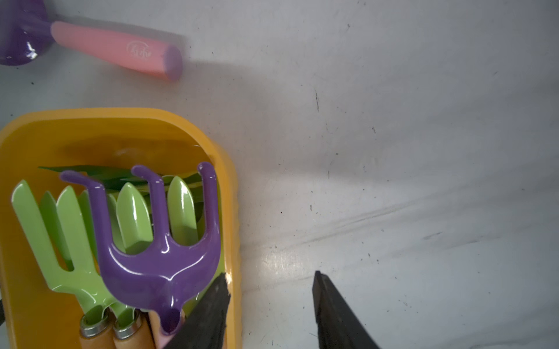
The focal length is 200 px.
Input: Distance between end-effector fingertips and the rake at [157, 266]? (in inches) Reply in plain English.
Output: Straight-line range from the fingertips to the rake at [157, 266]: 2.7 inches.
